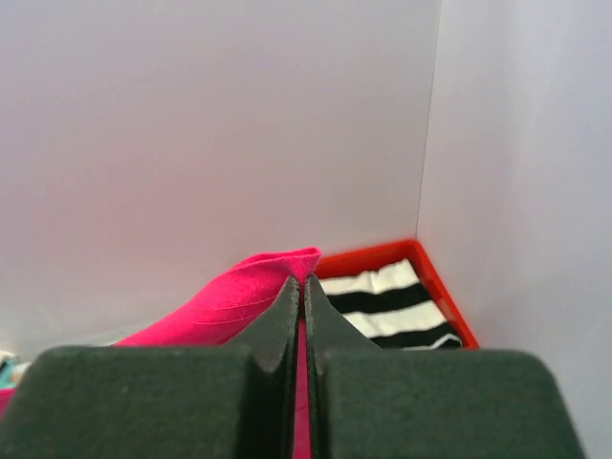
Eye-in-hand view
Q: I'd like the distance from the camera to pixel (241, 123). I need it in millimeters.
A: I'd estimate 602 millimetres.
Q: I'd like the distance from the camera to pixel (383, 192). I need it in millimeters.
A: I'd estimate 746 millimetres.
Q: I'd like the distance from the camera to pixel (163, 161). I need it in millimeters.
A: I'd estimate 621 millimetres.
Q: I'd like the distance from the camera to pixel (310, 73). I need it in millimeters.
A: I'd estimate 567 millimetres.
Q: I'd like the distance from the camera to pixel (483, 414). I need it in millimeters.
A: I'd estimate 30 millimetres.
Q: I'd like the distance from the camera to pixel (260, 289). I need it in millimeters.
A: I'd estimate 156 millimetres.
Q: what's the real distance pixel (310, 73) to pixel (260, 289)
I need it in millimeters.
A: Close to 490 millimetres.
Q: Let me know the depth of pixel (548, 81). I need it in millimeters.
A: Roughly 371 millimetres.
